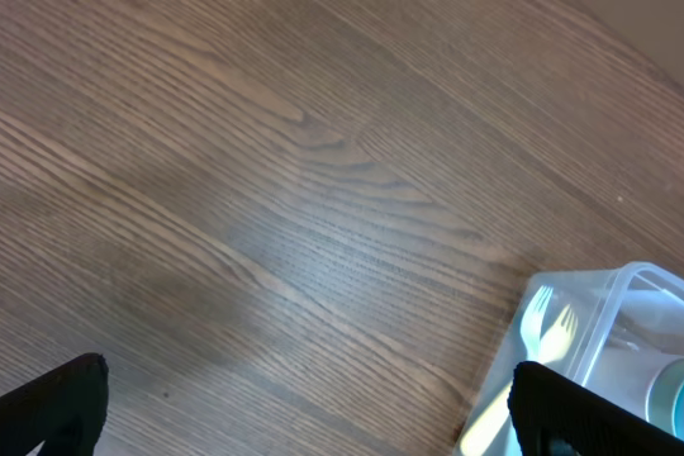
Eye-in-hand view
<question>Work out how far the gripper fingertips are from the container at (644, 316). No need to be exact. Don't use digits.</question>
<answer>fifteen inches</answer>
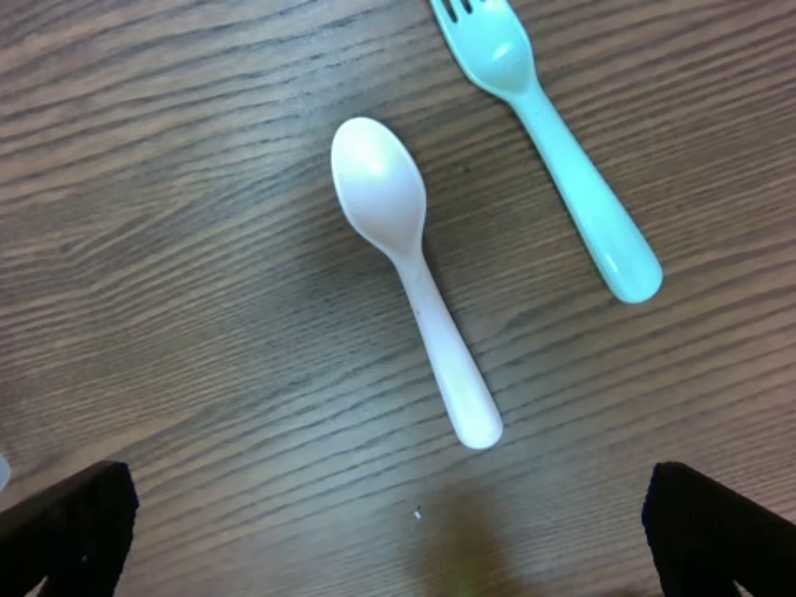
<question>Work out how far the gripper fingertips are from the teal fork. No need to be exact. Don't use digits.</question>
<answer>six inches</answer>
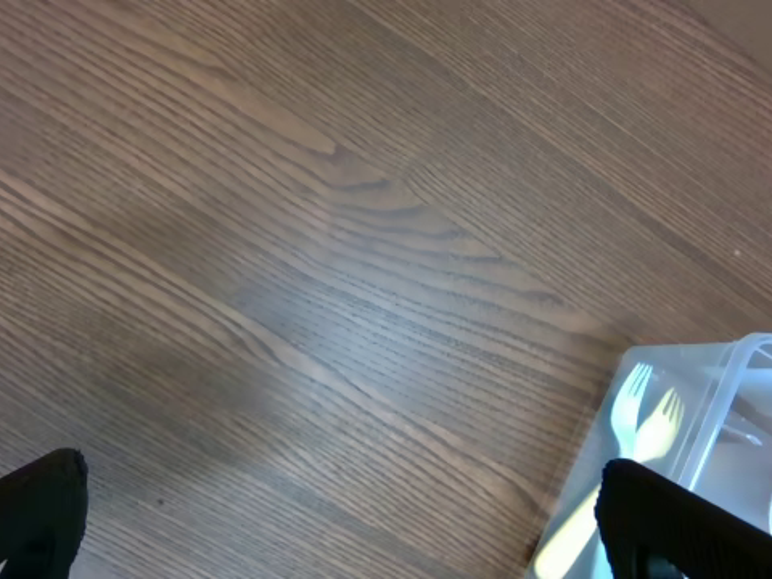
<question>Work out how far the gripper fingertips are from the container at (767, 396). No need to be exact. Don't use digits.</question>
<answer>fifteen inches</answer>
